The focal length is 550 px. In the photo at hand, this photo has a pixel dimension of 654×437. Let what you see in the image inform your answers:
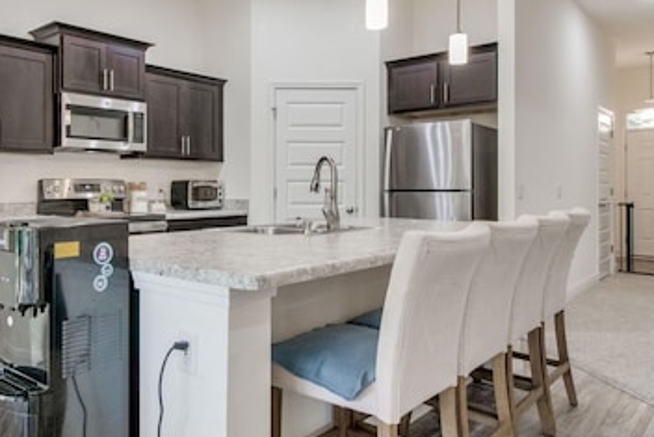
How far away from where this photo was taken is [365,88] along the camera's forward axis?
16.9 feet

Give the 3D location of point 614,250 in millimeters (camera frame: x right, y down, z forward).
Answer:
(3985, 422, 8522)

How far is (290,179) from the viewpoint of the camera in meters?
5.11

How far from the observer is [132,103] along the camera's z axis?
4.20m

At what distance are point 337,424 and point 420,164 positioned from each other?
3044 mm

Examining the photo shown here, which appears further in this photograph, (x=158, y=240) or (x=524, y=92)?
(x=524, y=92)

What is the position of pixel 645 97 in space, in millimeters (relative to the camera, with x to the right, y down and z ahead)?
(4903, -1921, 9377)

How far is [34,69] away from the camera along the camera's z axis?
11.8 feet

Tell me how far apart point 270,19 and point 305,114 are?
3.07ft

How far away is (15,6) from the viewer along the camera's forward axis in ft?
12.6

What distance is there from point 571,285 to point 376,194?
7.52 ft

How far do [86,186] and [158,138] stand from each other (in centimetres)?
76

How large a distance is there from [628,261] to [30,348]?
27.5ft

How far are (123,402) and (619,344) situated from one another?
3829 millimetres

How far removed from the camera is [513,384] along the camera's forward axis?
8.63 ft

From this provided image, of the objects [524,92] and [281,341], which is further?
[524,92]

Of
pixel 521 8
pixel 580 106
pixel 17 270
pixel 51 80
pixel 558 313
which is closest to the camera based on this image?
pixel 17 270

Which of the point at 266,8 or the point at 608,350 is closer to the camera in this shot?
the point at 608,350

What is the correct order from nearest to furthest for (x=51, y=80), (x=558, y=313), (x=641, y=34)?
1. (x=558, y=313)
2. (x=51, y=80)
3. (x=641, y=34)

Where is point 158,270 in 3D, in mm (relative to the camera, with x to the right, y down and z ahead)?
(-469, 143, 1484)

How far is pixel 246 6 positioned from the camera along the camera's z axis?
499cm

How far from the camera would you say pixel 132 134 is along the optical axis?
13.9 feet

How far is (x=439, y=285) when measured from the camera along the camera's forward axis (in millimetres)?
1633
